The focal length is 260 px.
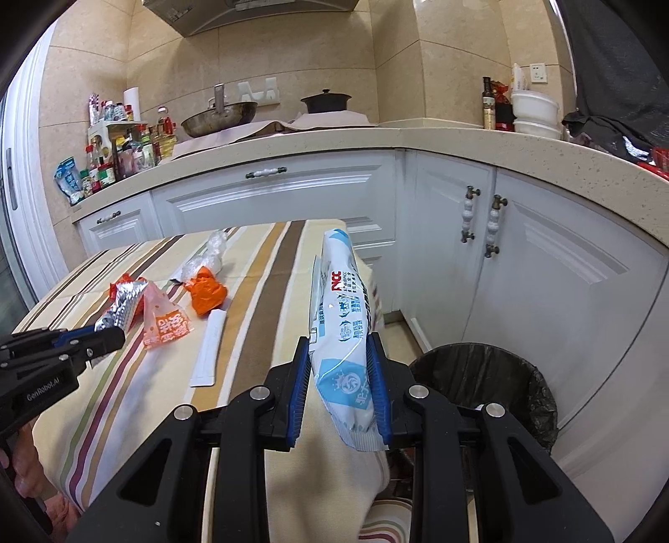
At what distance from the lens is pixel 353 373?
9.5 centimetres

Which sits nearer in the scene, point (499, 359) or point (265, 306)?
point (265, 306)

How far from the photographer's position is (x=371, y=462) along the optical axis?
0.131 meters

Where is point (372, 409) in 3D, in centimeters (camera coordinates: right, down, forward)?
(1.3, 5.0, 9.0)

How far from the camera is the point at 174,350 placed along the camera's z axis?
0.656 ft

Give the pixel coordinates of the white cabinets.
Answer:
[544,272]

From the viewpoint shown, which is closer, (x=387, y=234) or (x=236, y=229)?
(x=236, y=229)

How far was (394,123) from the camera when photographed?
3.032ft

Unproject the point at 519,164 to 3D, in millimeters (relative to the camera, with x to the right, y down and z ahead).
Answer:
(261, -169, 273)

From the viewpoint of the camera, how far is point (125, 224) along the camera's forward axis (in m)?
0.624

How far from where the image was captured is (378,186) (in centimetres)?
74.4

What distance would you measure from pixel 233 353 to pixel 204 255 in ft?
0.507

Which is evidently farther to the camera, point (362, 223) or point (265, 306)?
point (362, 223)

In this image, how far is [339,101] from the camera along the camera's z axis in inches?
31.30

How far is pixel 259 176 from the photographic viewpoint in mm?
648

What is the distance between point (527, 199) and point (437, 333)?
494mm

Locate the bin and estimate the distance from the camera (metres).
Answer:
[494, 376], 0.372 metres

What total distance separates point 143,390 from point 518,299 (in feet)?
1.717

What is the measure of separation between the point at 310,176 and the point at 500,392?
0.709 m
